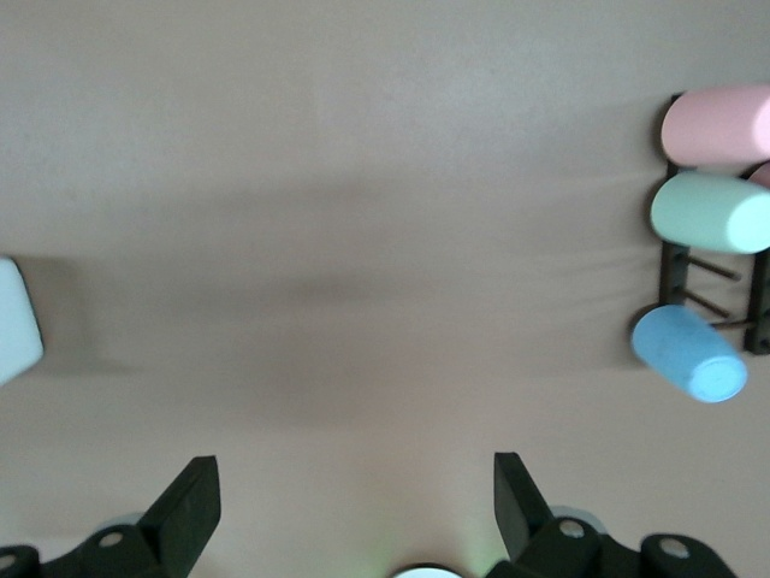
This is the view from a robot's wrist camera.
Q: Is the blue cylinder at (689, 353) within a radius of 0.9 m around the gripper fingertips? True or false?
A: True
